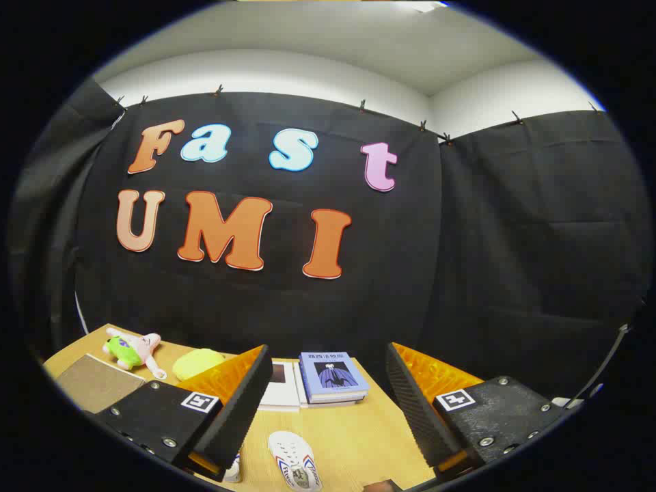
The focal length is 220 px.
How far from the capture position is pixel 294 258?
84.8 centimetres

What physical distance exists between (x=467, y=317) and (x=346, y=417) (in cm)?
67.9

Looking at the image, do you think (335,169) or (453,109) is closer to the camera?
(335,169)

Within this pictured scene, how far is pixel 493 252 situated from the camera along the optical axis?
741 mm

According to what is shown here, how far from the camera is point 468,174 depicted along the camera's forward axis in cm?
88.8

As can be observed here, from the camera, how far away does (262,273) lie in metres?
0.821

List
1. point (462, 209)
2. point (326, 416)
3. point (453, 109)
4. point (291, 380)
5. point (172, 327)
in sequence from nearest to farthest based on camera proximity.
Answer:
point (326, 416) → point (291, 380) → point (172, 327) → point (462, 209) → point (453, 109)

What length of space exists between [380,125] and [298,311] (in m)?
1.078

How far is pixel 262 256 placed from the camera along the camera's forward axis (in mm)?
821

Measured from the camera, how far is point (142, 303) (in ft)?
2.268

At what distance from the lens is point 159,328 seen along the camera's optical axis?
703 millimetres

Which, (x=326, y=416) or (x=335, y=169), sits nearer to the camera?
(x=326, y=416)

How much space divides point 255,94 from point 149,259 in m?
1.003

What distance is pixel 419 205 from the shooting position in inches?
38.62

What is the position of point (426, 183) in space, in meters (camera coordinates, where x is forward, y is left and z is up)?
(0.997, -0.482, 0.360)

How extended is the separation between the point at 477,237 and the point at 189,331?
4.280ft

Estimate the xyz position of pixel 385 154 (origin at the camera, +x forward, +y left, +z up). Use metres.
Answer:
(0.947, -0.268, 0.497)

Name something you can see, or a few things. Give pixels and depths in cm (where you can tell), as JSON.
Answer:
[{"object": "blue book", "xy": [333, 376], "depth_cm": 50.3}, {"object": "brown board", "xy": [96, 383]}, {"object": "white shoe", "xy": [295, 460]}, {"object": "wooden table", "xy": [359, 437]}, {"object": "white book", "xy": [280, 392], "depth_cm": 47.0}, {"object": "yellow cushion", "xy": [197, 364], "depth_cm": 43.7}]
